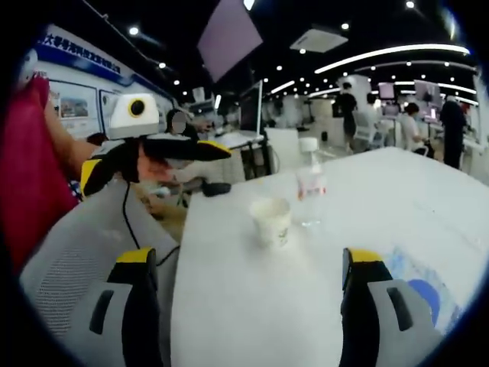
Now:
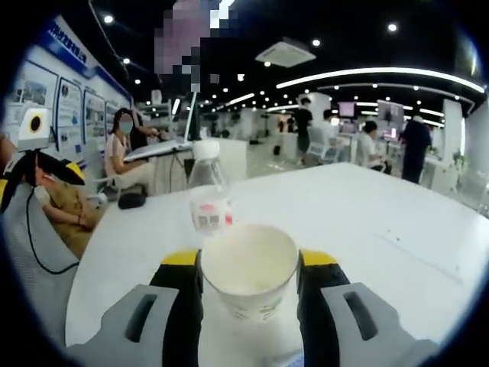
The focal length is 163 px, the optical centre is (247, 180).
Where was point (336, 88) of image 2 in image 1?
[373, 68]
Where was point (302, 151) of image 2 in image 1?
[349, 136]
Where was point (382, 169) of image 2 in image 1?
[425, 152]
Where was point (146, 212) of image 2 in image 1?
[232, 198]
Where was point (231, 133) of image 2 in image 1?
[278, 122]
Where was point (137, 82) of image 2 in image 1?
[177, 83]
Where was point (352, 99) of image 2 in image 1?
[390, 78]
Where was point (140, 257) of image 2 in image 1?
[246, 230]
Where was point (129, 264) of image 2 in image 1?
[237, 237]
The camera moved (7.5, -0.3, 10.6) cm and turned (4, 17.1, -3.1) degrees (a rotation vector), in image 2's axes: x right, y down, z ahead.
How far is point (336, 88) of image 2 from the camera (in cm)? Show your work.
In image 1: (373, 68)
Lens distortion: too large to triangulate
Depth by eye ≈ 422.0 cm
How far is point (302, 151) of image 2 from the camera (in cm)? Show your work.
In image 1: (349, 136)
Lens distortion: too large to triangulate
Depth by eye ≈ 340.9 cm
